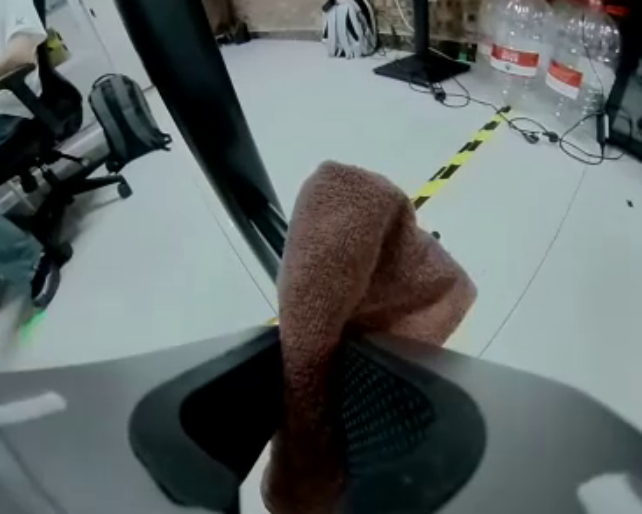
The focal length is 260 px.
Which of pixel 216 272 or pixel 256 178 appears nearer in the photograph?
pixel 256 178

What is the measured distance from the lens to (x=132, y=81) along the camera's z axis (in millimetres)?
950

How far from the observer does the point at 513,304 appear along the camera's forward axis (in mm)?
460

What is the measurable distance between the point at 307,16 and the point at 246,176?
97.48 inches

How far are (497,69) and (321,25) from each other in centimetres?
164.3

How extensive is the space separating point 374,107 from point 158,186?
36.71 inches

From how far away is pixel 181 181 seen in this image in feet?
2.991

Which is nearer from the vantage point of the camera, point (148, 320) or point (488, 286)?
point (488, 286)

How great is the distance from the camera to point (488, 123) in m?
0.770

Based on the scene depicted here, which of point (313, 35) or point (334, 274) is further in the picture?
point (313, 35)

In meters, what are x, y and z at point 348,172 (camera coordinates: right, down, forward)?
(0.011, -0.032, 0.097)

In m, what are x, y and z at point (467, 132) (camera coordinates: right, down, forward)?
(0.500, -0.399, 0.763)

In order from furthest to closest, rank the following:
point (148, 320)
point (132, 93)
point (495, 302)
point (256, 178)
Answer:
point (132, 93)
point (148, 320)
point (495, 302)
point (256, 178)

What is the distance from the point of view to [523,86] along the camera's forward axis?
0.710 m

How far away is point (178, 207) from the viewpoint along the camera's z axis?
0.827m

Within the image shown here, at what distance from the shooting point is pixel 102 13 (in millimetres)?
1308

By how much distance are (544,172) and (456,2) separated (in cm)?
108.4

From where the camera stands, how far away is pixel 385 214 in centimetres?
10.1

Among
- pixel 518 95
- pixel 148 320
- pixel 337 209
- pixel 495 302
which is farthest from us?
pixel 518 95

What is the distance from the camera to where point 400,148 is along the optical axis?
0.773 meters

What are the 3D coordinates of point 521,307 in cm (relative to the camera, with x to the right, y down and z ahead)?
(38.1, 11.2, 45.3)

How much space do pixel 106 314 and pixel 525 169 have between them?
1241 millimetres

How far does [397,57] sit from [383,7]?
1.224 ft
